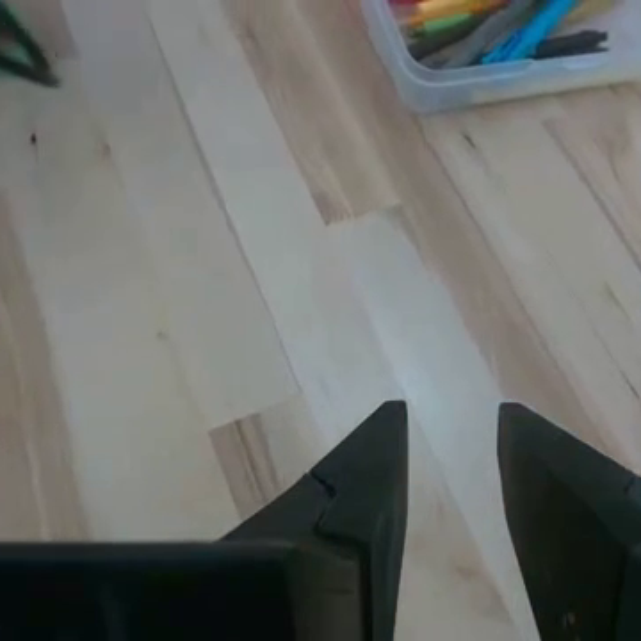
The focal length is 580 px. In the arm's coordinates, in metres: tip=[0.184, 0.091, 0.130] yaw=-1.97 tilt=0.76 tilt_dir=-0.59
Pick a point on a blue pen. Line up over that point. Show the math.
Blue pen: pixel (517, 47)
Spot straight below the gripper: (360, 500)
Error right in the image ≈ 0.084 m
Error up in the image ≈ 0.260 m
Image right, in the arm's axes = (cos(yaw), sin(yaw)) = (cos(-1.97), sin(-1.97)) = (-0.389, -0.921)
Image up, in the arm's axes = (-sin(yaw), cos(yaw)) = (0.921, -0.389)
Move = error right * image right + error up * image up = 0.084 * (-0.389, -0.921) + 0.260 * (0.921, -0.389) = (0.207, -0.179) m
New position = tip + move = (0.184, 0.091) + (0.207, -0.179) = (0.391, -0.088) m
Length of the move = sqrt(0.207^2 + (-0.179)^2) = 0.274 m
Lined up already (within 0.02 m)? 0.274 >= 0.02, so no
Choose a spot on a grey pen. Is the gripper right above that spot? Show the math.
Grey pen: pixel (470, 47)
Spot straight below the gripper: (360, 500)
Error right in the image ≈ 0.057 m
Error up in the image ≈ 0.263 m
Image right, in the arm's axes = (cos(yaw), sin(yaw)) = (cos(-1.97), sin(-1.97)) = (-0.389, -0.921)
Image up, in the arm's axes = (-sin(yaw), cos(yaw)) = (0.921, -0.389)
Move = error right * image right + error up * image up = 0.057 * (-0.389, -0.921) + 0.263 * (0.921, -0.389) = (0.220, -0.155) m
New position = tip + move = (0.184, 0.091) + (0.220, -0.155) = (0.404, -0.064) m
Length of the move = sqrt(0.220^2 + (-0.155)^2) = 0.269 m
Lined up (within 0.02 m)? 0.269 >= 0.02, so no
